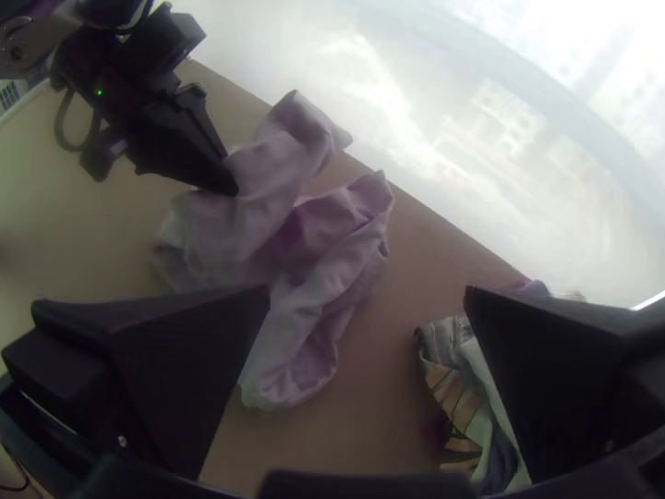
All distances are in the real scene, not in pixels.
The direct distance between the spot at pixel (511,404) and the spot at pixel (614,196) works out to sixty-two centimetres.
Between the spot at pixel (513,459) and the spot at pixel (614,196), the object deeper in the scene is the spot at pixel (614,196).
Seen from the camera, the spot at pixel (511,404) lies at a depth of seven centimetres.
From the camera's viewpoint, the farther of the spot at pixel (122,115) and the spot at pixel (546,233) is the spot at pixel (546,233).
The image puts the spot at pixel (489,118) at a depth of fifty-two centimetres.
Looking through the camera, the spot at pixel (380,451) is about thirty-one centimetres away.
